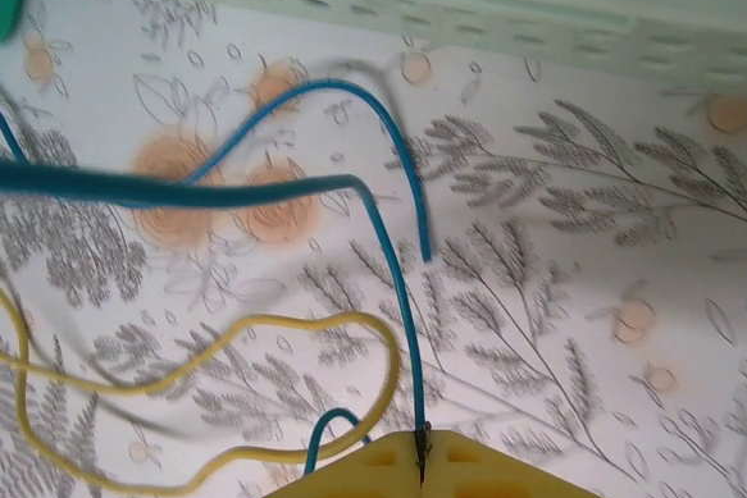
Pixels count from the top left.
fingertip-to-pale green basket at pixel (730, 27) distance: 9.5 cm.
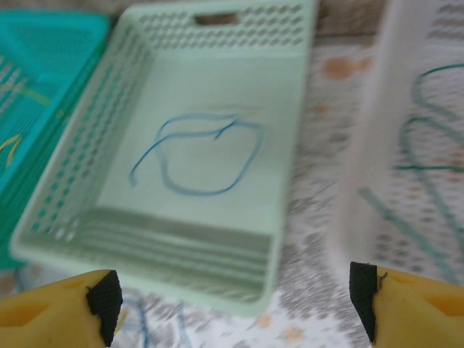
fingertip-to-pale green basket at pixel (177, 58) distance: 41.1 cm.
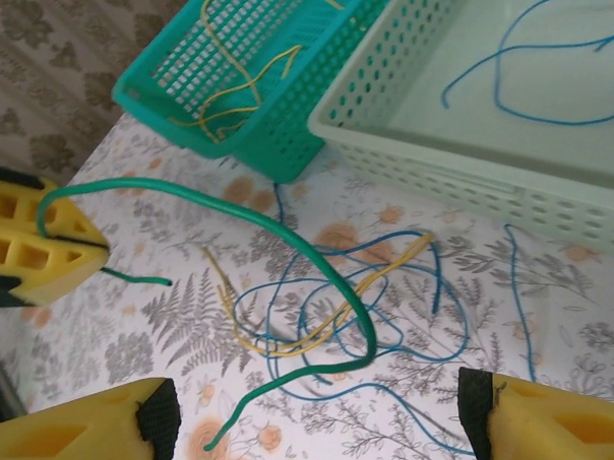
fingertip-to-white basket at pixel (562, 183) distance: 17.7 cm.
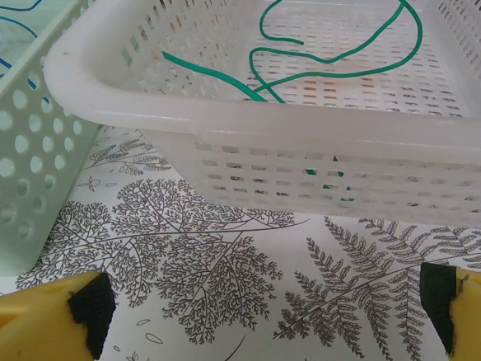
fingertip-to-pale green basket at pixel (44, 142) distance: 14.8 cm.
